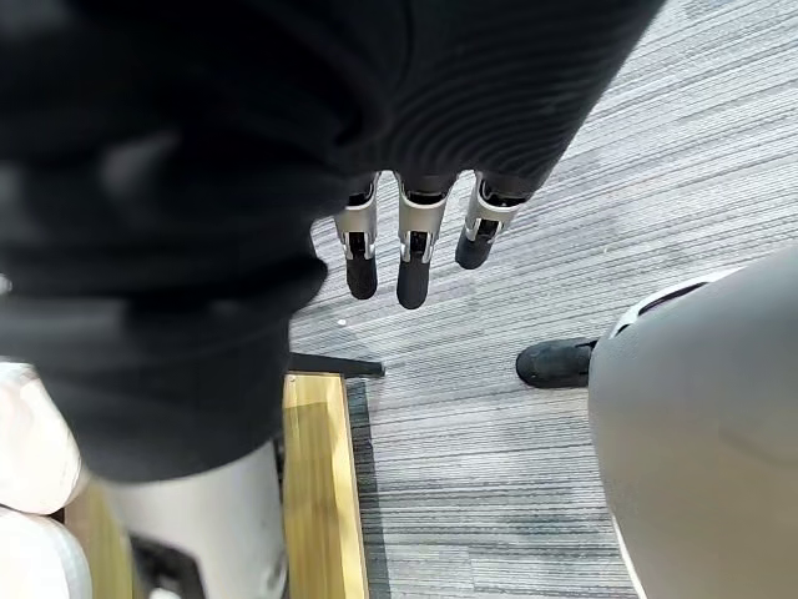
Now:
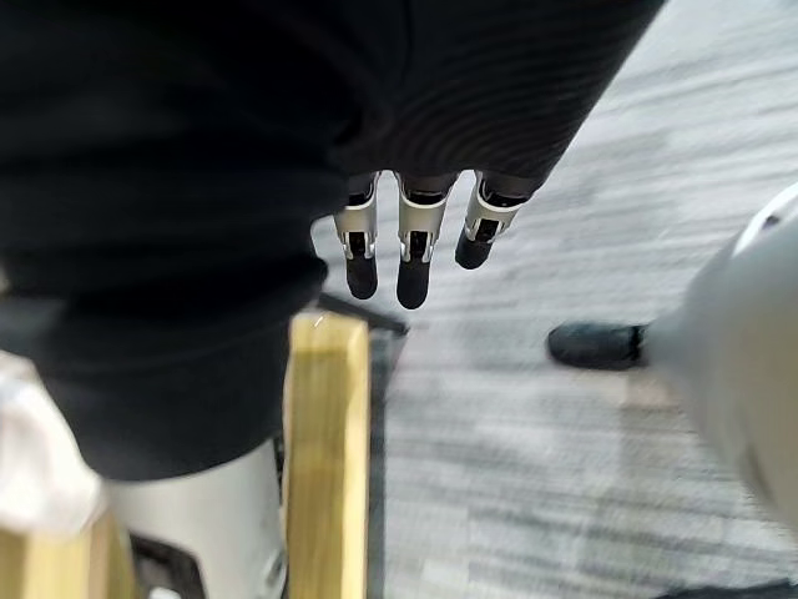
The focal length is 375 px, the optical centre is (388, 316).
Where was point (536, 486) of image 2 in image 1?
[530, 512]
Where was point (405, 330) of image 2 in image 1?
[382, 371]
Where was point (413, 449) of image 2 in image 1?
[405, 492]
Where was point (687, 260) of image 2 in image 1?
[634, 270]
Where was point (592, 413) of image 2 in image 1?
[571, 431]
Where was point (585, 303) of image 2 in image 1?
[546, 324]
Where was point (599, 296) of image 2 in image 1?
[558, 315]
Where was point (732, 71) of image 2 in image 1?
[646, 89]
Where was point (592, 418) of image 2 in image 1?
[572, 436]
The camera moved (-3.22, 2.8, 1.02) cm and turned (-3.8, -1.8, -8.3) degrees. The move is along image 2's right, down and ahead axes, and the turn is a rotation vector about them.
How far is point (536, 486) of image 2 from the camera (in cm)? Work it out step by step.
Same point in image 1: (530, 512)
Lens distortion: small
Without the rotation = (530, 512) rotated by (3.8, 1.8, 8.3) degrees = (511, 502)
Shift in x = 511 - 536 = -25 px
Pixels from centre = 511 - 388 = 123 px
Depth = (focal length * move right - pixels from centre * move ahead) / shift = (375 * (-3.22) - 123 * 1.02) / (-25) = (-1207.5 - 125.46) / (-25) = -1332.96 / (-25) = 53.3 cm
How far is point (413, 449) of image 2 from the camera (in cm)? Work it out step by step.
Same point in image 1: (405, 492)
Lens distortion: small
Without the rotation = (405, 492) rotated by (3.8, 1.8, 8.3) degrees = (393, 464)
Shift in x = 393 - 413 = -20 px
Pixels from centre = 393 - 388 = 5 px
Depth = (focal length * move right - pixels from centre * move ahead) / shift = (375 * (-3.22) - 5 * 1.02) / (-20) = (-1207.5 - 5.1) / (-20) = -1212.6 / (-20) = 60.6 cm
